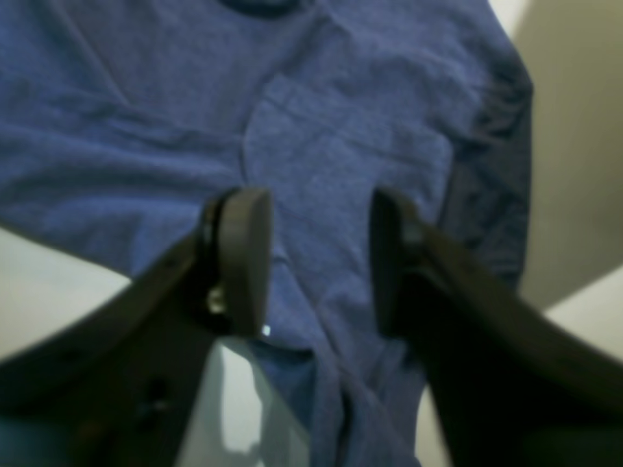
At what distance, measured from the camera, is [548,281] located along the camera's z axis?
214mm

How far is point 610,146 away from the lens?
21.4 centimetres

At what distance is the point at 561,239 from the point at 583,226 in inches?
0.62

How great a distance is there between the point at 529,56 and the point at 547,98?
1.12 inches

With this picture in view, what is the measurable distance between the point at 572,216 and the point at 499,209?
0.045 metres

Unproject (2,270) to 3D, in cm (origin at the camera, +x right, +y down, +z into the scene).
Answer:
(-17.2, 2.1, 19.8)

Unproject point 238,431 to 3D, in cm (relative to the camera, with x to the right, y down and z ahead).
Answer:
(-4.3, 11.8, 20.9)

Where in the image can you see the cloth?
[321,143]

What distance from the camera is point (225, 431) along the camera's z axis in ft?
0.685

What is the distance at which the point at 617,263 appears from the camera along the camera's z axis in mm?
214

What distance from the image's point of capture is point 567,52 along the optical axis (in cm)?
21.5

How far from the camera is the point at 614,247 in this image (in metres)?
0.214

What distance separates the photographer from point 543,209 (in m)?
0.214

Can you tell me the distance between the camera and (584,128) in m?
0.214

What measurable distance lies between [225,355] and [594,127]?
0.264 m
